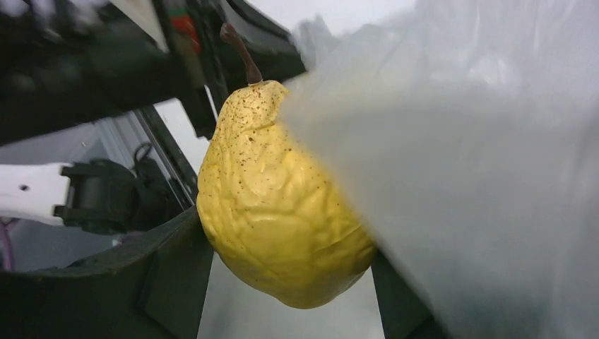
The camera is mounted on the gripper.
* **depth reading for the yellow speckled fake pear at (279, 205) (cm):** 9.2
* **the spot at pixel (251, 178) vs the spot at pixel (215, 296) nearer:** spot at pixel (251, 178)
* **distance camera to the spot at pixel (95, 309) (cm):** 5.7
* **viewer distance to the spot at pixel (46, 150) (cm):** 60.2
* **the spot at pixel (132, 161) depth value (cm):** 54.0
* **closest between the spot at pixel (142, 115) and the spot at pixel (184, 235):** spot at pixel (184, 235)
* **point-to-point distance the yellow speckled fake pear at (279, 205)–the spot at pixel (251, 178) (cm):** 1.2
